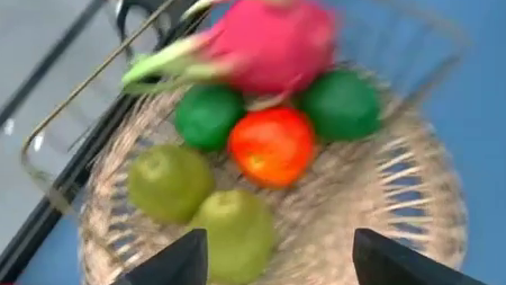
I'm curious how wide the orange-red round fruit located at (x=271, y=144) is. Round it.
7cm
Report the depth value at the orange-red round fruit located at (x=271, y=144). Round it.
32cm
